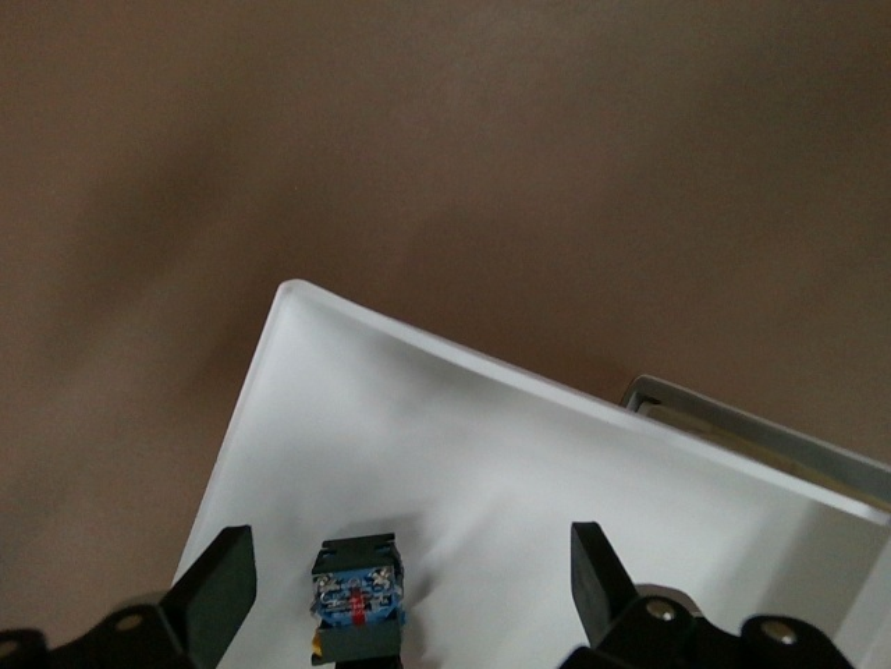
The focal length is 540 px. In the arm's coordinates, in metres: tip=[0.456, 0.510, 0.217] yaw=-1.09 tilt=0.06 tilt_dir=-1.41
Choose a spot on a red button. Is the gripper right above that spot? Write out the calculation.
Red button: pixel (358, 597)
Spot straight below the gripper: (413, 449)
Gap right in the picture ≈ -0.023 m
Gap up in the picture ≈ -0.053 m
Picture right, in the arm's axes = (cos(yaw), sin(yaw)) = (cos(-1.09), sin(-1.09)) = (0.462, -0.887)
Picture up, in the arm's axes = (-sin(yaw), cos(yaw)) = (0.887, 0.462)
Move = gap right × picture right + gap up × picture up = -0.023 × (0.462, -0.887) + (-0.053) × (0.887, 0.462) = (-0.058, -0.004) m
New position = tip + move = (0.456, 0.510) + (-0.058, -0.004) = (0.398, 0.506) m
Length of the move = √((-0.058)² + (-0.004)²) = 0.058 m
Lined up (within 0.02 m)? 0.058 ≥ 0.02, so no
